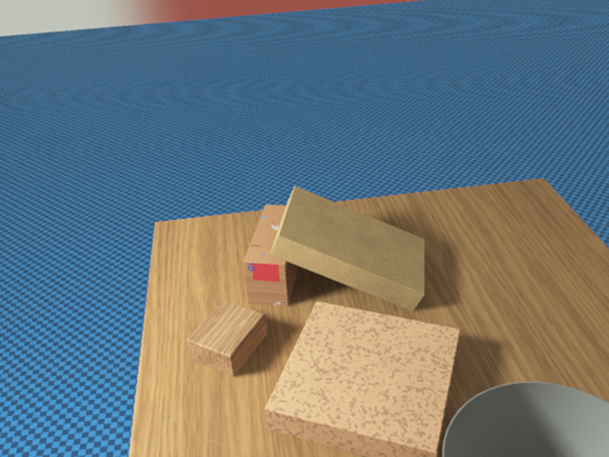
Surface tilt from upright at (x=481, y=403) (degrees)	17
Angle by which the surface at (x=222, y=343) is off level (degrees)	0
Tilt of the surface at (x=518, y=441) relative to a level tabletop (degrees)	56
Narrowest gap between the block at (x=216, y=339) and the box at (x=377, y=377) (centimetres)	5.1
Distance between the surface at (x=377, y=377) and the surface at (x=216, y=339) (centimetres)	18.5
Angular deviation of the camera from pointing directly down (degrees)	55
